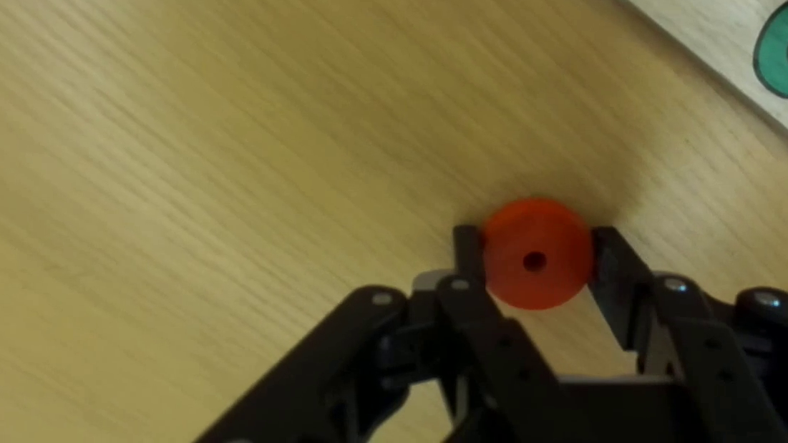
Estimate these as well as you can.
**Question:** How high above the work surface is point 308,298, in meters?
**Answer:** 0.000

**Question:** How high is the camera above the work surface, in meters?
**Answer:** 0.155

